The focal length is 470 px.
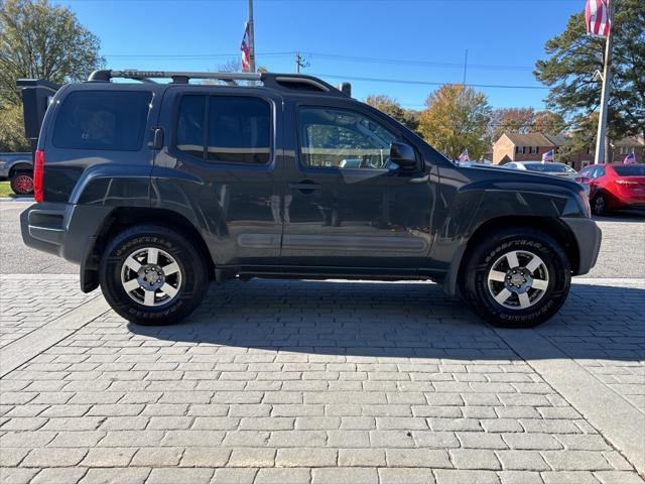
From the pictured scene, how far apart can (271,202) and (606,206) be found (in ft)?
41.5

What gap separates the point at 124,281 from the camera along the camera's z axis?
4.39 meters

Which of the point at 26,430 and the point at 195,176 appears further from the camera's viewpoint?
the point at 195,176

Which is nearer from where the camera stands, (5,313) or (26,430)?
(26,430)

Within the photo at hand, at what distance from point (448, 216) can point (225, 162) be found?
2092 mm

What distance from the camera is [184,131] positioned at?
432cm

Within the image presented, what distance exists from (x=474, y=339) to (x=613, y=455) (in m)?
1.70

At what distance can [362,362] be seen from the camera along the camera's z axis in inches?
147

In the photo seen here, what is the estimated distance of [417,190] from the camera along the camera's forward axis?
4305mm

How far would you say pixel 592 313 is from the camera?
16.4ft

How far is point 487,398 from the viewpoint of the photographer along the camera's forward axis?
3.19 m

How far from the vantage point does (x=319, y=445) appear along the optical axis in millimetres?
2648

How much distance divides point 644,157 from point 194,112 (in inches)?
3195

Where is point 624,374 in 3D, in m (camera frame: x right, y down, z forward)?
(2.28, 1.00, 3.58)

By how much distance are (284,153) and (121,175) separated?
147cm

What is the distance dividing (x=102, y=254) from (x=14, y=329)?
105 centimetres

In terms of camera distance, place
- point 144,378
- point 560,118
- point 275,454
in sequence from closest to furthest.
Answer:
1. point 275,454
2. point 144,378
3. point 560,118

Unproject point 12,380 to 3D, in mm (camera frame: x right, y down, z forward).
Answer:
(-2219, 992, 3395)

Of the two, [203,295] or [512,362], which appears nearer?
[512,362]

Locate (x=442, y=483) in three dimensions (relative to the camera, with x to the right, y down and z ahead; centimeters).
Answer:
(59, 119, 234)

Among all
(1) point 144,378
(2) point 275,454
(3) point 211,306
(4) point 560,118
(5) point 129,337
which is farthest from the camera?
(4) point 560,118

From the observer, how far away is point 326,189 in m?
4.29

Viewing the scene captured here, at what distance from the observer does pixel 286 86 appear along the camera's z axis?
4453 mm
